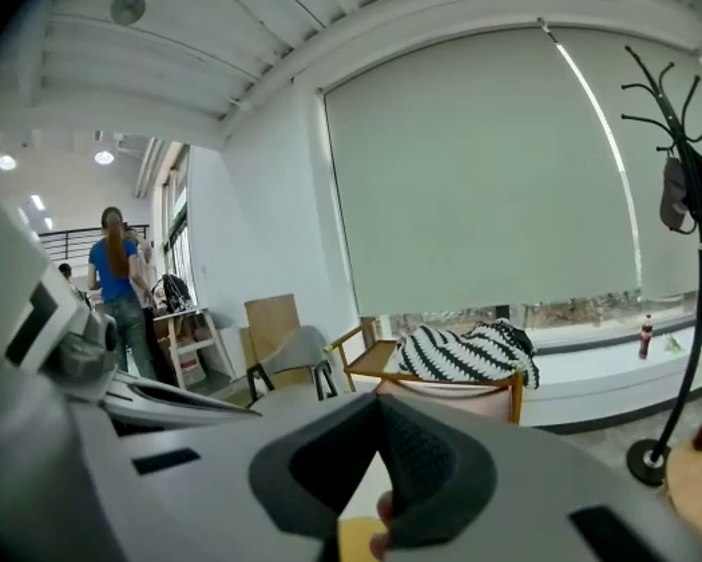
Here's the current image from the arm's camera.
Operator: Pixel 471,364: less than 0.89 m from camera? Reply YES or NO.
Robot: YES.
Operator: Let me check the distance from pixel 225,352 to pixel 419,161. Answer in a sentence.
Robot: I get 2.241 m.
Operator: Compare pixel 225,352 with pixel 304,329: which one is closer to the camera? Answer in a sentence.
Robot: The nearer one is pixel 304,329.
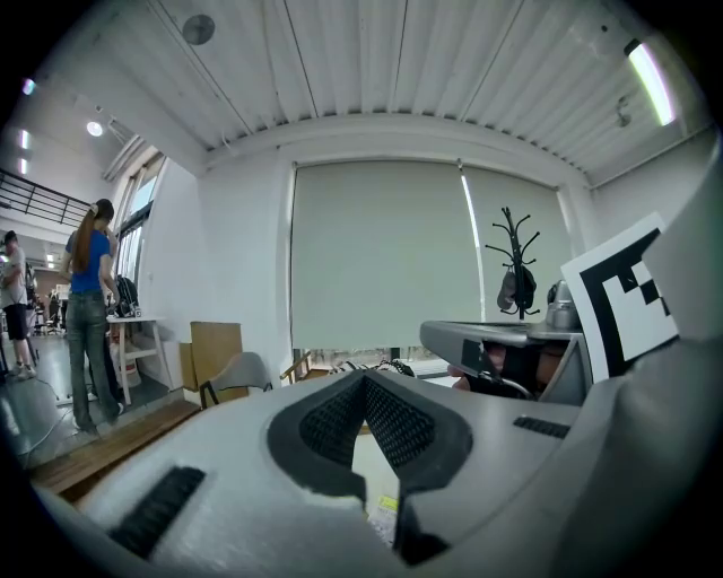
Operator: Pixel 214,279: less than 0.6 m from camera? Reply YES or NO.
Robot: NO.
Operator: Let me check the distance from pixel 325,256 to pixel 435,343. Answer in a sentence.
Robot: I get 1.406 m.
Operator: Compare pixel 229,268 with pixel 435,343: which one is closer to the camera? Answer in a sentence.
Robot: The nearer one is pixel 435,343.
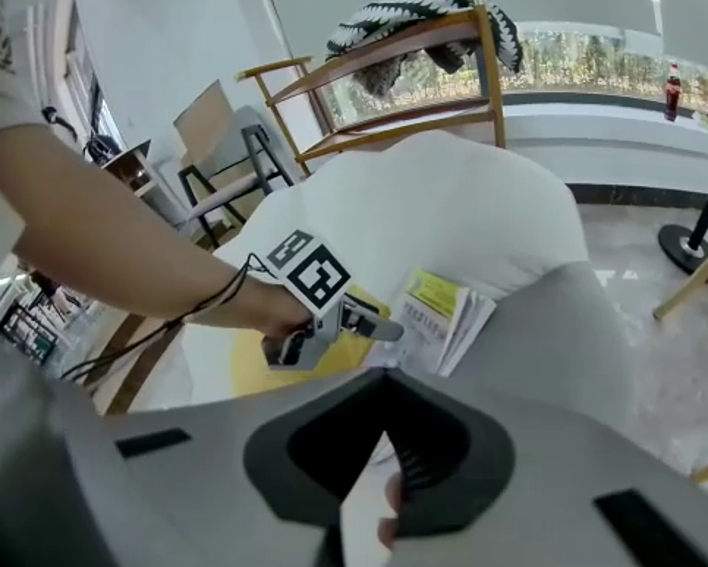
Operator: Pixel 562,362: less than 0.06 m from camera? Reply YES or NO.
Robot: NO.
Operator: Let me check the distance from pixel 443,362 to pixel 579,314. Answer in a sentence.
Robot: I get 0.158 m.
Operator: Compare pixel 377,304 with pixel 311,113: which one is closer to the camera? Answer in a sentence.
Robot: The nearer one is pixel 377,304.
